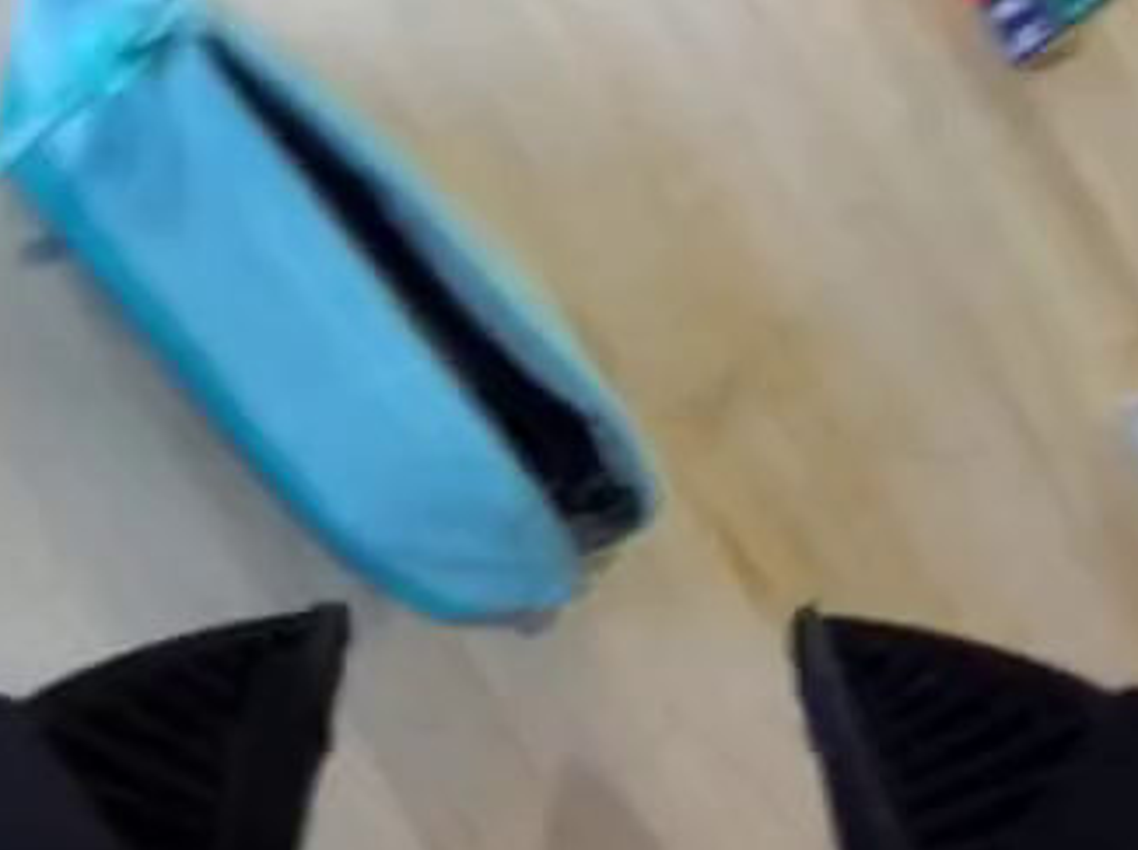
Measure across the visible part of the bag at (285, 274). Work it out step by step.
Actual size ≈ 22.4 cm
Opposite edges: (23, 12), (583, 571)
Apparent size = √((583 - 23)² + (571 - 12)²) = 791 px
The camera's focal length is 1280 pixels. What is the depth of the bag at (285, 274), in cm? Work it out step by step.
Distance = focal length × actual size / apparent size = 1280 × 22.4 / 791 = 36.2 cm
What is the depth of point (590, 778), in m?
0.410
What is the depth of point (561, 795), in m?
0.406
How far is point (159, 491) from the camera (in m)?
0.386
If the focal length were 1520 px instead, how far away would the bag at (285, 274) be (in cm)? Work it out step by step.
Distance = focal length × actual size / apparent size = 1520 × 22.4 / 791 = 43.0 cm
